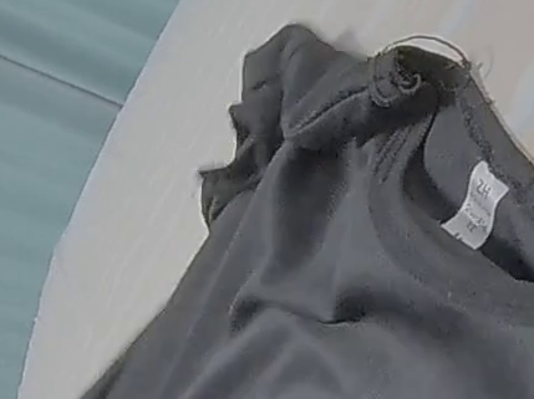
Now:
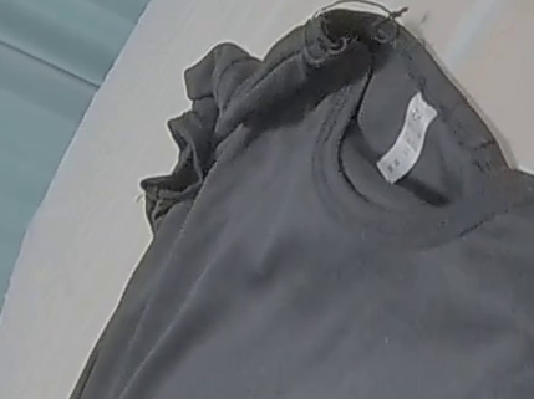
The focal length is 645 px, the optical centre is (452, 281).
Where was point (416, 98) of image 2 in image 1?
[480, 167]
